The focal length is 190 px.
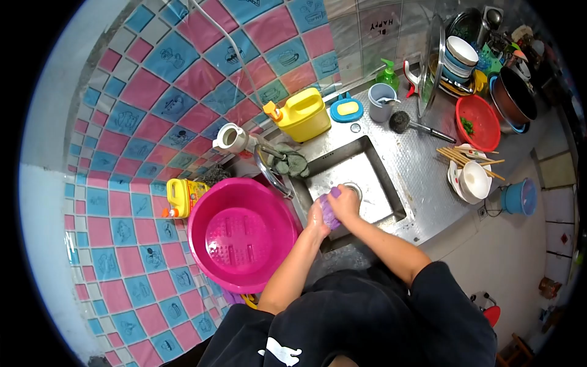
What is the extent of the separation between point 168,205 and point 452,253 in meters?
2.15

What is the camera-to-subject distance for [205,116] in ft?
1.47

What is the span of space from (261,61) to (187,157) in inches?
17.31

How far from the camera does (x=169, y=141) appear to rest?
44.7 cm

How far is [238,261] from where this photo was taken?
70.6cm

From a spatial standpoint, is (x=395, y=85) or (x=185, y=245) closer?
(x=395, y=85)

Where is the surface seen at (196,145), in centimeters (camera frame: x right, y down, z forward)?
(-37.2, -13.2, 54.4)

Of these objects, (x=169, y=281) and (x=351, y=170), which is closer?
(x=169, y=281)

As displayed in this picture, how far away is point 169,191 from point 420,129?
92.8 centimetres

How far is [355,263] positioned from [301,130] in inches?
18.98

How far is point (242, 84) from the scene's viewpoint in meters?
0.41

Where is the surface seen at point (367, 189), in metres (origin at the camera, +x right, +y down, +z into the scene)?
(0.257, 0.020, 0.766)

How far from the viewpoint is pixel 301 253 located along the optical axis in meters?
0.43

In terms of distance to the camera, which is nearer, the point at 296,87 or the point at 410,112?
the point at 296,87

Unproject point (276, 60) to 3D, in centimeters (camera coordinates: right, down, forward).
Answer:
(-7.5, -30.3, 38.1)

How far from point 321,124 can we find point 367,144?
193mm

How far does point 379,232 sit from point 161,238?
2.341 feet

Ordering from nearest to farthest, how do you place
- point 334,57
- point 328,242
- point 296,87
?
point 334,57
point 296,87
point 328,242

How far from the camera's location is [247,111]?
1.720 feet

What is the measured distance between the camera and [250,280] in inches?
27.57

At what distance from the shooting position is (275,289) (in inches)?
14.28

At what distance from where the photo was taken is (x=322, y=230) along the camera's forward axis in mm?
477

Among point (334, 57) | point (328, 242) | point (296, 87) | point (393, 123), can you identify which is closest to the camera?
point (334, 57)
